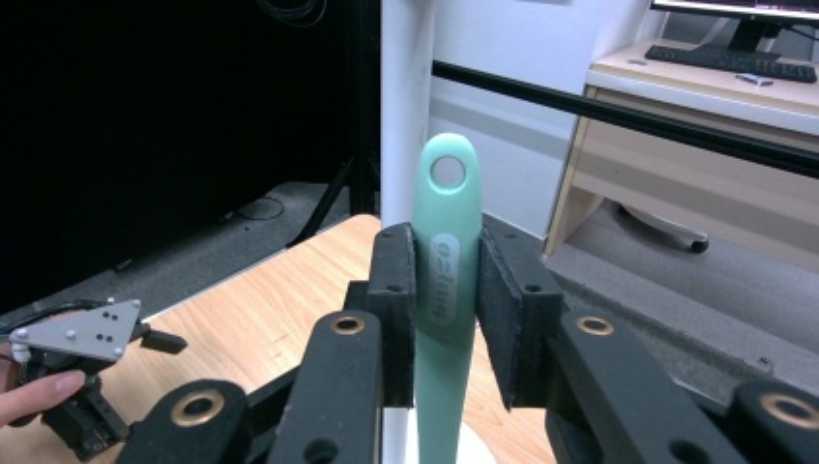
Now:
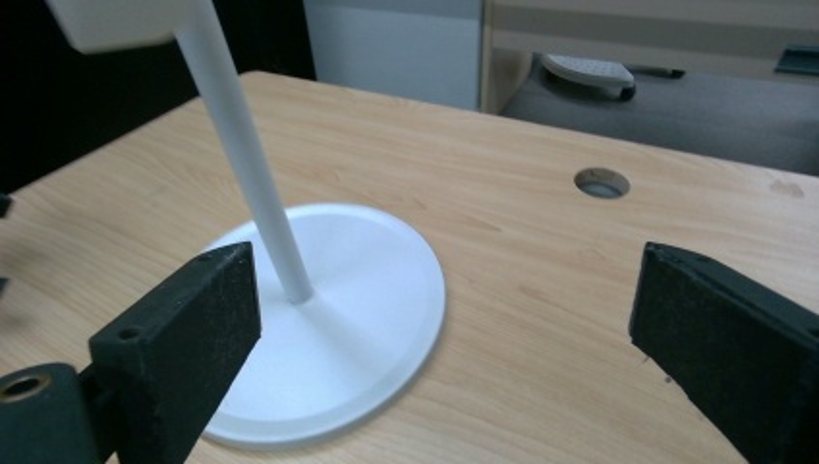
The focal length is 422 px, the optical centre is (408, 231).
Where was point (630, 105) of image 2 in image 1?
[700, 259]
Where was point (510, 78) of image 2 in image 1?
[583, 208]
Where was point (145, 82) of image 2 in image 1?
[259, 153]
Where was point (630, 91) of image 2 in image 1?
[702, 245]
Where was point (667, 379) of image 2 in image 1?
out of view
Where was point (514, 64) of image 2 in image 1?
[589, 195]
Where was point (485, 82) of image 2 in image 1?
[559, 213]
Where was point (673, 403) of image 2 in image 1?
out of view
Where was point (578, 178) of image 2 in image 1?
hidden
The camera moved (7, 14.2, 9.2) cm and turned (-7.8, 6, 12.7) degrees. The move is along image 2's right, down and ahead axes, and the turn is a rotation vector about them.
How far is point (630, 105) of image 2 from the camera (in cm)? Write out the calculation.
Match in image 1: (700, 259)
Lens distortion: small
Corrected for the turn = (700, 259) rotated by (7.8, -6, -12.7) degrees = (635, 145)
Shift in y = 145 - 105 = 40 px
Pixels from centre = 145 - 231 = -86 px
Depth = (focal length × move down - pixels from centre × move ahead) / shift = (422 × 14.2 - (-86) × 9.2) / 40 = (5992.4 - (-791.2)) / 40 = 6783.6 / 40 = 169.6 cm
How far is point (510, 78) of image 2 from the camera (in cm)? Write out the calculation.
Match in image 1: (583, 208)
Lens distortion: small
Corrected for the turn = (583, 208) rotated by (7.8, -6, -12.7) degrees = (521, 119)
Shift in y = 119 - 78 = 41 px
Pixels from centre = 119 - 231 = -112 px
Depth = (focal length × move down - pixels from centre × move ahead) / shift = (422 × 14.2 - (-112) × 9.2) / 41 = (5992.4 - (-1030.4)) / 41 = 7022.8 / 41 = 171.3 cm
